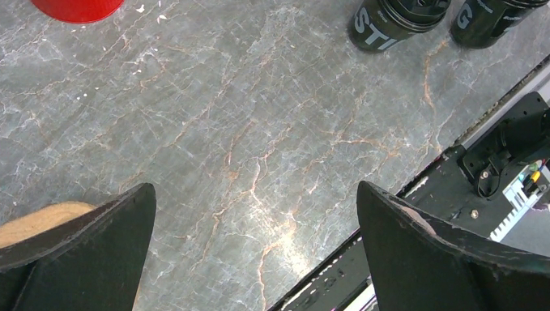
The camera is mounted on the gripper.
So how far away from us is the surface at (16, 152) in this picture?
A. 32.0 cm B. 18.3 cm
A.

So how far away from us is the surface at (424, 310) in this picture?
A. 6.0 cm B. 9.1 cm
B.

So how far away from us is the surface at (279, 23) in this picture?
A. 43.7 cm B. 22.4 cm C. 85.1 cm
A.

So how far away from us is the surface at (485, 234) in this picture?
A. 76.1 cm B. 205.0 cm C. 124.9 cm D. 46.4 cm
D.

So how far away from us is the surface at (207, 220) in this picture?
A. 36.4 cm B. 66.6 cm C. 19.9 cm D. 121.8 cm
A.

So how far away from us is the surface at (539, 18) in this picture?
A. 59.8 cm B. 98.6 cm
A.

